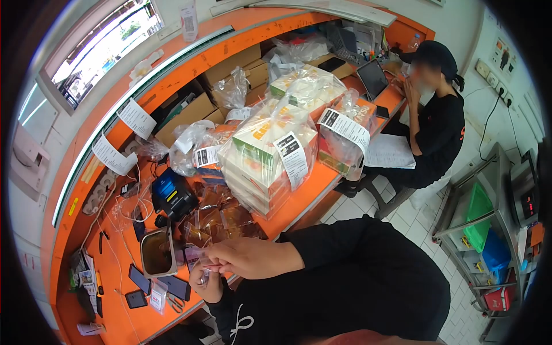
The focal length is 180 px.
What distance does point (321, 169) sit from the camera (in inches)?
22.35

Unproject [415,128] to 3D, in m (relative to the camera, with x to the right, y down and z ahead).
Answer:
(0.586, -0.228, 0.573)

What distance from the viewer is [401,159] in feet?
2.246

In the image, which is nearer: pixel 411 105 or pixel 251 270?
pixel 251 270

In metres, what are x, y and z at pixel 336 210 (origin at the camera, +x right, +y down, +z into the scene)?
(0.438, 0.220, 1.293)

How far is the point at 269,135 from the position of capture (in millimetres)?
378

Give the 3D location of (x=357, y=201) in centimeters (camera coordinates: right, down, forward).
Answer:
(62.0, 16.3, 131.4)

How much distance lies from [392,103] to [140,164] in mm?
1303

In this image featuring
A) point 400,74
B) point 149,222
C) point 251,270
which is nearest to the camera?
point 251,270

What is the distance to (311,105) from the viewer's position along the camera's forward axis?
19.24 inches

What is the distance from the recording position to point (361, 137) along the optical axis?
1.352 ft

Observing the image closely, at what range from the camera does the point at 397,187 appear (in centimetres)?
85.7

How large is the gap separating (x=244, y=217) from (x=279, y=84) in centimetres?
41.7

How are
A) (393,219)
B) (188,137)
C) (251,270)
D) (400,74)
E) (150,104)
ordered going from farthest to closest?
(393,219)
(400,74)
(188,137)
(150,104)
(251,270)

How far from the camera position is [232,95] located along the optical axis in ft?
1.932

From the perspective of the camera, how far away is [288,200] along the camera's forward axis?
557 mm

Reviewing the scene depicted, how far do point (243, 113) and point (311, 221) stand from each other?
2.789ft

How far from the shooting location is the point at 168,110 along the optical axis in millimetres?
504

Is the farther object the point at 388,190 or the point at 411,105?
the point at 388,190

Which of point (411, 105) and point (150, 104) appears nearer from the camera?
point (150, 104)

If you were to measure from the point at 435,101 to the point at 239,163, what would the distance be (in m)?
0.852

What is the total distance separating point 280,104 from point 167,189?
0.476m

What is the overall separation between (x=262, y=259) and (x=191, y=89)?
0.620 meters
